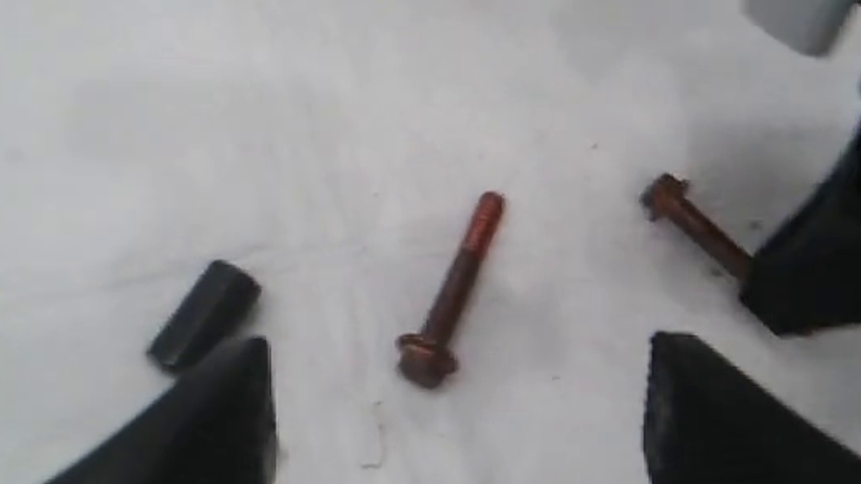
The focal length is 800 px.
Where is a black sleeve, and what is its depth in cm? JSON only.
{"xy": [206, 313], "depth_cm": 23.2}
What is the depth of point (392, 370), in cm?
25.6
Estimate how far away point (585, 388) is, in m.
0.274
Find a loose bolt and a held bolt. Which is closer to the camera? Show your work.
Loose bolt: at (453, 291), depth ≈ 26.4 cm
Held bolt: at (693, 224), depth ≈ 30.2 cm
Compare the depths: 26.4 < 30.2
Closer to the camera: loose bolt
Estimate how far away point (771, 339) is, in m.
0.307
